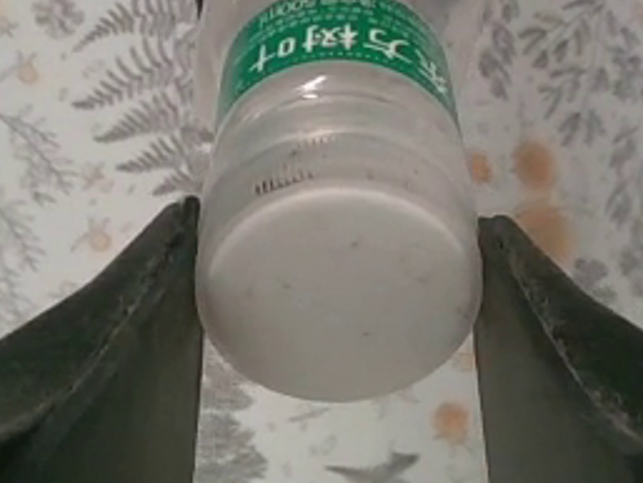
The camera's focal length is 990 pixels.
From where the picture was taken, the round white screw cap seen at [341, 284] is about 0.133 m away.
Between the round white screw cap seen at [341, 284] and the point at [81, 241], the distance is 0.362 m.
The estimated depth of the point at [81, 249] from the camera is 0.475 m.
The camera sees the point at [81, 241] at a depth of 0.475 m.
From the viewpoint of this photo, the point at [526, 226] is 0.561 m away.
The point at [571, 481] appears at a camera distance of 0.090 m.
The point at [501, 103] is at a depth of 0.569 m.
